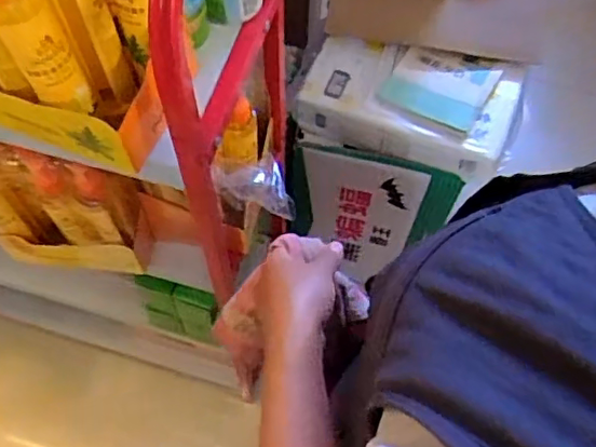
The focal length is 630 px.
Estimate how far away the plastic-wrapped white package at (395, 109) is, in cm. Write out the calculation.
Endpoints: (311, 67), (515, 131)
Real span ≈ 37.0 cm
Apparent span = √((515 - 311)² + (131 - 67)²) = 214 px
Depth = focal length · real span / apparent span = 630 · 37.0 / 214 = 108.9 cm
